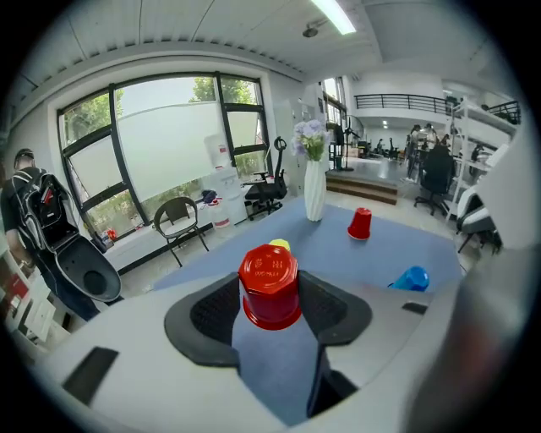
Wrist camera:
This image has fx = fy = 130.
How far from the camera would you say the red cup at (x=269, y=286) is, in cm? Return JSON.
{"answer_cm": 8}
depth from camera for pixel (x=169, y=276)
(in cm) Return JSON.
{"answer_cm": 30}
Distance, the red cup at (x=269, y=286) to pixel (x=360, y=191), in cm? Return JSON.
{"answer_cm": 287}
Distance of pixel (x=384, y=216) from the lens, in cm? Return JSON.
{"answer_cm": 160}
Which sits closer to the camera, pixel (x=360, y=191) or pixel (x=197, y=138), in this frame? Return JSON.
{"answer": "pixel (x=197, y=138)"}
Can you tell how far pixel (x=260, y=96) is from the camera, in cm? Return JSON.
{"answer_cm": 215}
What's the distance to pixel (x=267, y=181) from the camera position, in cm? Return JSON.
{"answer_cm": 223}
